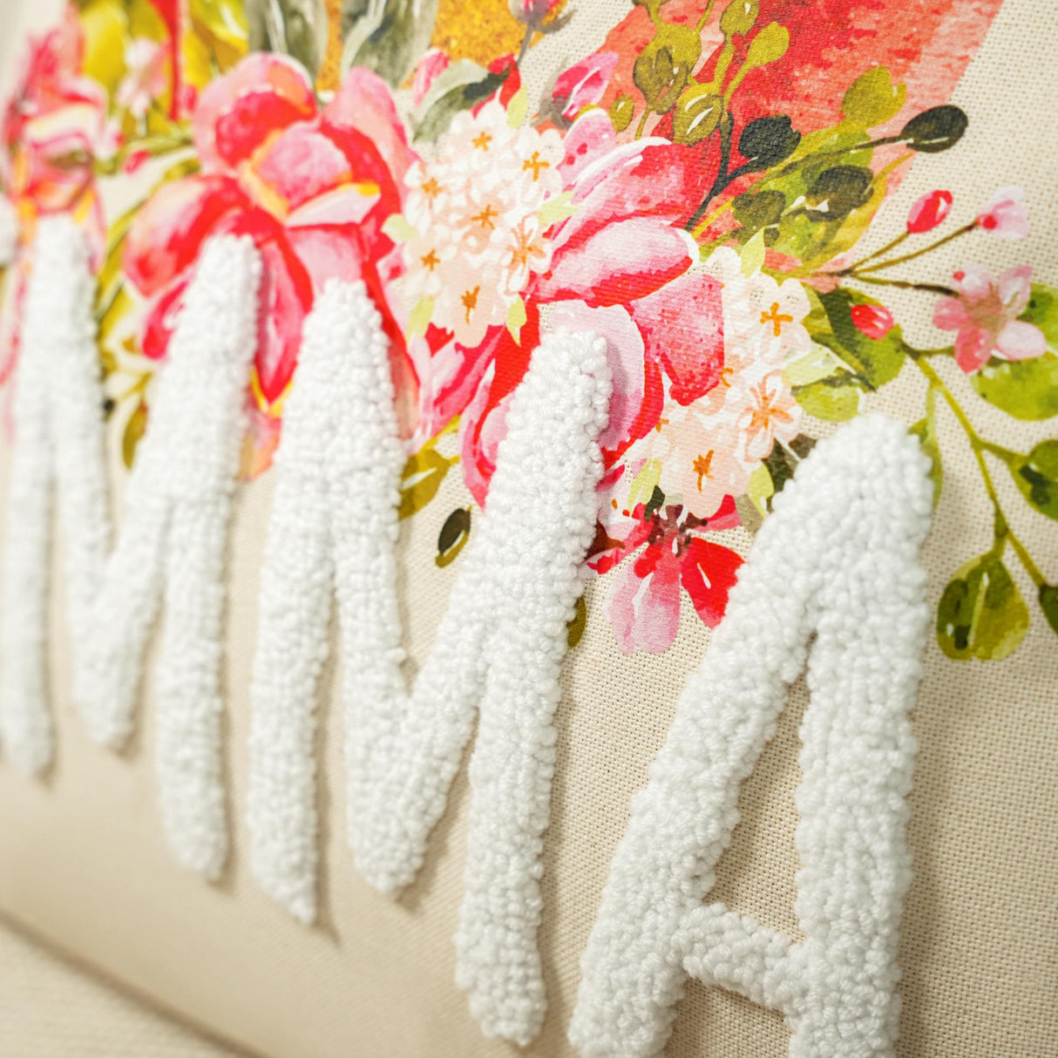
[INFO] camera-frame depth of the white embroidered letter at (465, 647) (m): 0.191
